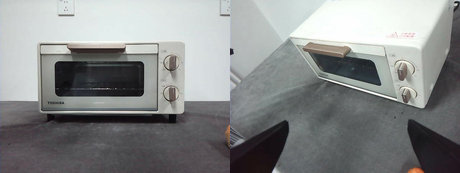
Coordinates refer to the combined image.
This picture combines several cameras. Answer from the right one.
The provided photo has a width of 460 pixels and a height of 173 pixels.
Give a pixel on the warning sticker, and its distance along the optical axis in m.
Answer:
[401,35], 0.279 m

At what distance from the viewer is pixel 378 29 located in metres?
0.32

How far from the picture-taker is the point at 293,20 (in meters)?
1.21

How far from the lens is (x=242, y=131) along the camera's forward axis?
0.57 metres

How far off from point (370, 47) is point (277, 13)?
47.43 inches

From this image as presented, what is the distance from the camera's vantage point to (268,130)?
10.5 cm

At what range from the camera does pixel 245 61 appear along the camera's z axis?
1.42 metres

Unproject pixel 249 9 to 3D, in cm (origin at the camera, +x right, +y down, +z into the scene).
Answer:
(-78.8, -61.7, 130.4)

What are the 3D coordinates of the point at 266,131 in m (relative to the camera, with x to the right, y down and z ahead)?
(-0.052, 0.029, 0.104)

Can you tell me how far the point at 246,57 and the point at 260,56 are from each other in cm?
11.3

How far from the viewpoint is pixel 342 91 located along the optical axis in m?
0.53

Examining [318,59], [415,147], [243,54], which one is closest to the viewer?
[415,147]

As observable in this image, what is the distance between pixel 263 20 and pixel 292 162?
1371mm

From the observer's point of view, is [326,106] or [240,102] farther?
[240,102]

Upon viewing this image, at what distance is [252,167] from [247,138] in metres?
0.56

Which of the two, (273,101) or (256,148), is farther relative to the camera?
(273,101)

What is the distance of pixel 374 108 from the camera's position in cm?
44.4

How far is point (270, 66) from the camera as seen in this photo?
0.81 meters
